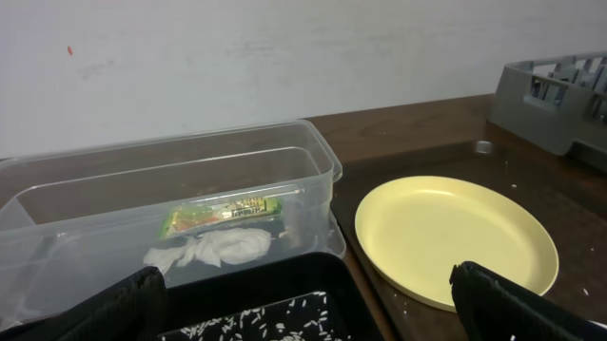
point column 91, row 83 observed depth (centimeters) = 51.0
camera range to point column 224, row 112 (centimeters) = 58.3
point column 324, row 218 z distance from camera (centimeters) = 29.2
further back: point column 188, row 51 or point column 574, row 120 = point column 188, row 51
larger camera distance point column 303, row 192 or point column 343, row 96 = point column 343, row 96
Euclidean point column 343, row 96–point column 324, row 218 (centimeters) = 38.7
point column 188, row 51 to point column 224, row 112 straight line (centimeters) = 11.9
